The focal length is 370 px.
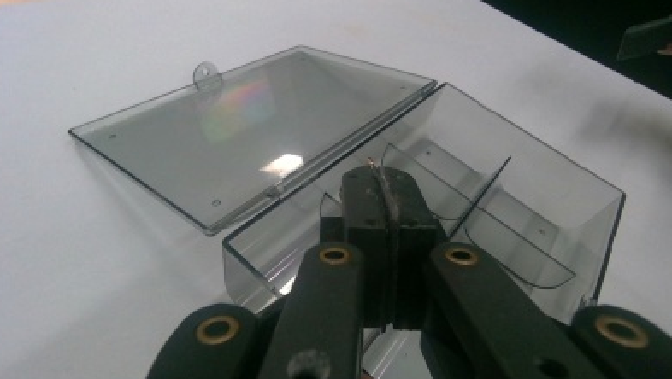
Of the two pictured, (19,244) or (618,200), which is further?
(618,200)

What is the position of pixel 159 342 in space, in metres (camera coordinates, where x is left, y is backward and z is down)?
(0.070, -0.145, 0.060)

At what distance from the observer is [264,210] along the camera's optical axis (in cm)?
14.4

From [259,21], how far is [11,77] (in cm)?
18.7

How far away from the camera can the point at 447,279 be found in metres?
0.066

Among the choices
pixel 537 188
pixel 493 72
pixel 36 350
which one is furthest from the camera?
pixel 493 72

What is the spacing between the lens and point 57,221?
0.552 feet

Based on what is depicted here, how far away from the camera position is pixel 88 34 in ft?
0.864

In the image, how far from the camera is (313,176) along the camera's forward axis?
0.534 feet

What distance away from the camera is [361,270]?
2.71 inches

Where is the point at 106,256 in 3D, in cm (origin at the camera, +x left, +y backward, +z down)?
(10.1, -16.3, 3.0)

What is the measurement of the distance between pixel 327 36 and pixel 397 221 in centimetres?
30.2

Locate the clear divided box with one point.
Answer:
(522, 200)

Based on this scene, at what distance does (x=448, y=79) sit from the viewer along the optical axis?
0.345 metres

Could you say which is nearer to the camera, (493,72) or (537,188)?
(537,188)

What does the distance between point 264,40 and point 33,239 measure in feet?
0.740

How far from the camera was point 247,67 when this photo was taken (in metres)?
0.283

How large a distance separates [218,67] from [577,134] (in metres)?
0.314
